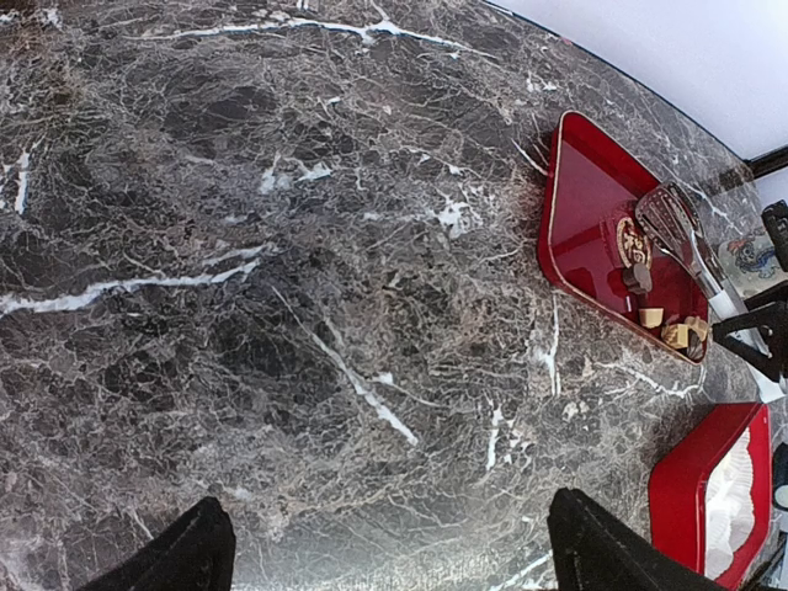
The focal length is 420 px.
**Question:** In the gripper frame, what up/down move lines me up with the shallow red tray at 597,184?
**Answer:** 4.4 centimeters up

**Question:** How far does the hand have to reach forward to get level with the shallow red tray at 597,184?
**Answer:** About 28.1 centimeters

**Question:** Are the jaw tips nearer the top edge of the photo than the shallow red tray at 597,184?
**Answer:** No

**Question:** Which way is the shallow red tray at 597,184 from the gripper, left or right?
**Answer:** Right

